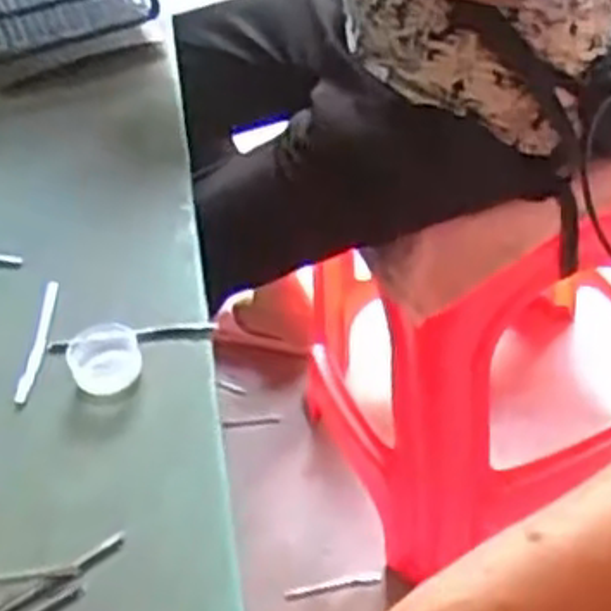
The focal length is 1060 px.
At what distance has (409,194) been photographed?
36.39 inches

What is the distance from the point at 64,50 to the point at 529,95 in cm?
40.6

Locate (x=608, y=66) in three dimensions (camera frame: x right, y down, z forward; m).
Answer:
(0.261, -0.206, 0.886)

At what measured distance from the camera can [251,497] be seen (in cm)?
135.6

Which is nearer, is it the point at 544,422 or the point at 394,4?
the point at 394,4

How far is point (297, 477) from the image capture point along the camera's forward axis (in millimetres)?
1383

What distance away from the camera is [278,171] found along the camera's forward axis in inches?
36.45

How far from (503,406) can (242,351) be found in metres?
0.377

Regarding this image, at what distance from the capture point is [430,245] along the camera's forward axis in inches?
37.26

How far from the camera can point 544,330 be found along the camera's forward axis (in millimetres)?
1532

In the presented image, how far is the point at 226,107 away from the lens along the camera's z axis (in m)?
1.235

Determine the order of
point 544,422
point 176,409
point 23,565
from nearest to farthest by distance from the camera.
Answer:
point 23,565 < point 176,409 < point 544,422

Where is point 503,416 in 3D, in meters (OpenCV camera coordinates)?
(0.263, 0.147, 1.406)

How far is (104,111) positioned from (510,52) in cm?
33.8

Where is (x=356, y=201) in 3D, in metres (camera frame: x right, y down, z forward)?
(0.045, -0.092, 0.930)

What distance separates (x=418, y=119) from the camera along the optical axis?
88.9cm

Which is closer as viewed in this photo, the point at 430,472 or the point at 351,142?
the point at 351,142

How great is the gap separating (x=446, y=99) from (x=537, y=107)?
0.080m

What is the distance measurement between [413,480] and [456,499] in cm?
5.2

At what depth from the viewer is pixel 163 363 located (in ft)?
2.164

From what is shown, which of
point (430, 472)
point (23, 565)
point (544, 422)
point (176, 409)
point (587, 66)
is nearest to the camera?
point (23, 565)

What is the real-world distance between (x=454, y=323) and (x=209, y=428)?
0.457 m

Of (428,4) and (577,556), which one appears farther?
(428,4)
